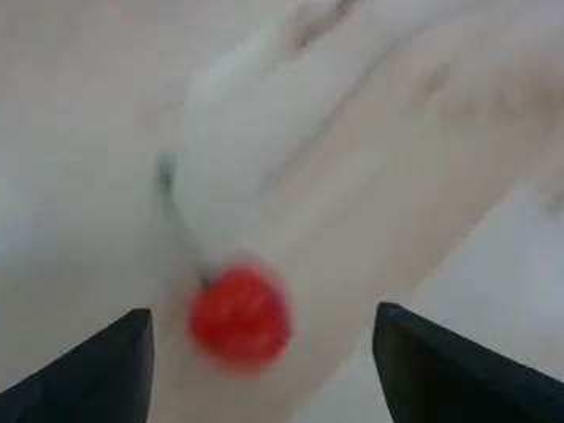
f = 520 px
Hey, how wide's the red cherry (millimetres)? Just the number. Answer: 24
